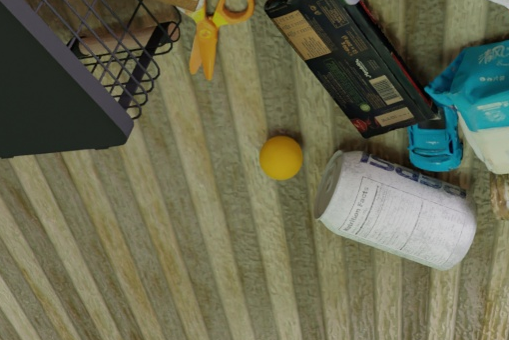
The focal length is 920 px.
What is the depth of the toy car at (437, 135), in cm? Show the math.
Opposite edges: (439, 106), (439, 172)
Physical span ≈ 5.7 cm
Span in the image = 172 - 106 = 66 px
Depth = focal length × physical span / span in the image = 920 × 5.7 / 66 = 79.5 cm
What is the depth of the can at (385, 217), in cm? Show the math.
Opposite edges: (320, 182), (474, 237)
Physical span ≈ 15.0 cm
Span in the image = √((474 - 320)² + (237 - 182)²) = 164 px
Depth = focal length × physical span / span in the image = 920 × 15.0 / 164 = 84.1 cm
